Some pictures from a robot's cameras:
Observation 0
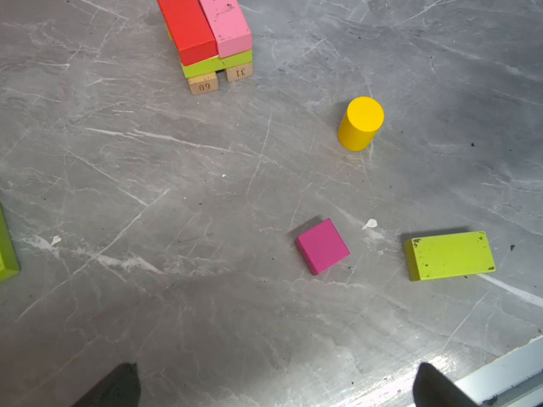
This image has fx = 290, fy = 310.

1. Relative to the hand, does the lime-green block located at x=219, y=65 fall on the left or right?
Left.
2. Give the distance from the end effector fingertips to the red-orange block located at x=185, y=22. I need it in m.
~0.244m.
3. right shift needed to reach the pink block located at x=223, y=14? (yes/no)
No.
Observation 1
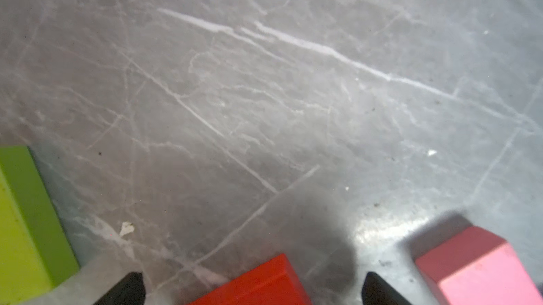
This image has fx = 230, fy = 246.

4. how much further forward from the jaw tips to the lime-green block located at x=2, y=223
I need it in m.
~0.013m.
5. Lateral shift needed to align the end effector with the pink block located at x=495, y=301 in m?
Right by 0.091m.
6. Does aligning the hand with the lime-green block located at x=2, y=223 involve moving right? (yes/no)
No.
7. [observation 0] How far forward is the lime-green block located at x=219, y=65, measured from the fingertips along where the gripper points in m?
~0.213m.
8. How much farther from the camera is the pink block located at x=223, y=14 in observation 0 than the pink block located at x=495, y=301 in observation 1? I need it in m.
0.142m.
